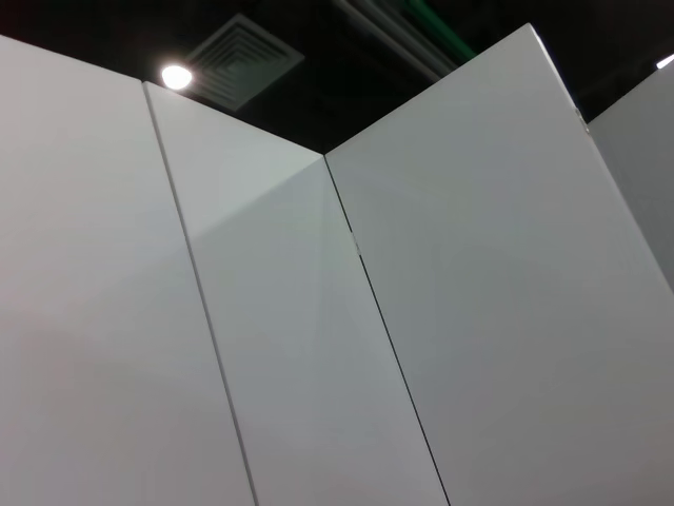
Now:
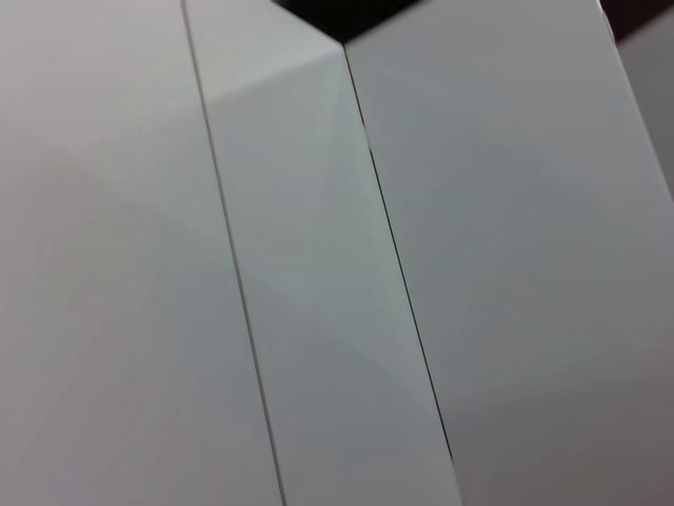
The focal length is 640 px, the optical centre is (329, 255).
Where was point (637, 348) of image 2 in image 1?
[656, 450]
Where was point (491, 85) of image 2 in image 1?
[474, 187]
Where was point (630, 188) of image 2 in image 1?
[627, 283]
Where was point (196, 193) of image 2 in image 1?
[185, 337]
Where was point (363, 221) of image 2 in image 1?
[360, 332]
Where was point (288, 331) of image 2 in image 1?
[290, 470]
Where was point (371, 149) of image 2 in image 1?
[361, 254]
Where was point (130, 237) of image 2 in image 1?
[117, 400]
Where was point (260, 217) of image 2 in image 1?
[253, 349]
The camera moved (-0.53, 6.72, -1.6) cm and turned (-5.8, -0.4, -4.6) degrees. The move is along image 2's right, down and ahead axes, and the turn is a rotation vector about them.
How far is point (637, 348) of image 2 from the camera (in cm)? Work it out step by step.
In image 1: (656, 450)
Lens distortion: small
Without the rotation = (656, 450) rotated by (5.8, 0.4, 4.6) degrees = (639, 407)
Disparity in y = 407 − 348 = 59 px
Pixels from centre = 407 − 255 = 152 px
Depth = (focal length × move down − pixels from centre × move ahead) ÷ disparity = (640 × 6.72 − 152 × (-1.6)) ÷ 59 = (4300.8 − (-243.2)) ÷ 59 = 4544 ÷ 59 = 77.0 cm
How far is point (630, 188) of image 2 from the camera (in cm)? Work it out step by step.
In image 1: (627, 283)
Lens distortion: small
Without the rotation = (627, 283) rotated by (5.8, 0.4, 4.6) degrees = (631, 242)
Disparity in y = 242 − 188 = 54 px
Pixels from centre = 242 − 255 = -13 px
Depth = (focal length × move down − pixels from centre × move ahead) ÷ disparity = (640 × 6.72 − (-13) × (-1.6)) ÷ 54 = (4300.8 − 20.8) ÷ 54 = 4280 ÷ 54 = 79.3 cm
